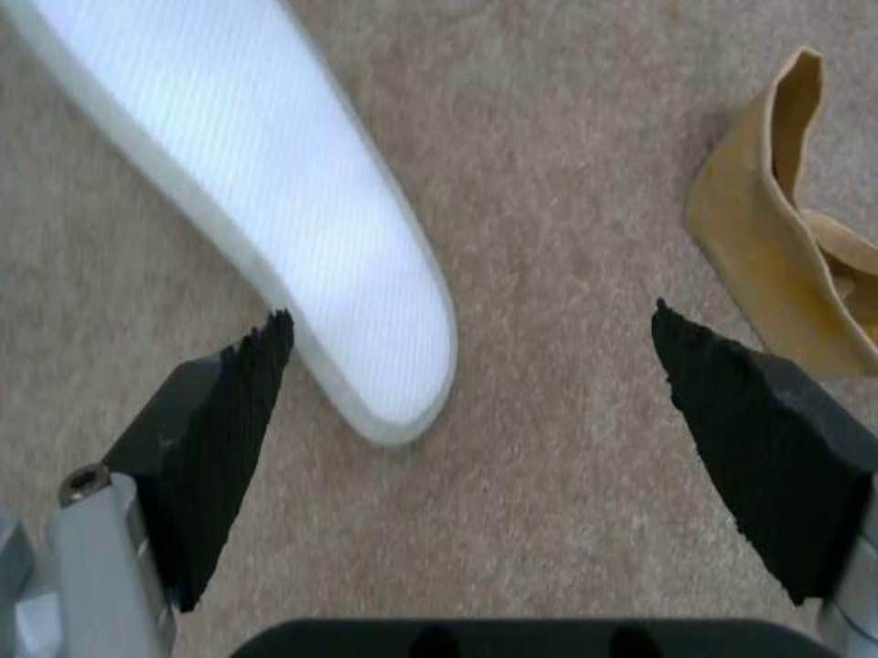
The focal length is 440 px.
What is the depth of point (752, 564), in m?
0.302
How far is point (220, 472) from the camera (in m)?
0.088
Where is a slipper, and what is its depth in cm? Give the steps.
Location: (302, 228)
Edges: (197, 228), (348, 99)
Span in pixels = √((348 − 197)² + (228 − 99)²) = 199 px
True span ≈ 9.4 cm
Distance = focal length × true span / span in pixels = 440 × 9.4 / 199 = 20.8 cm
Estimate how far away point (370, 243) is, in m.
0.214
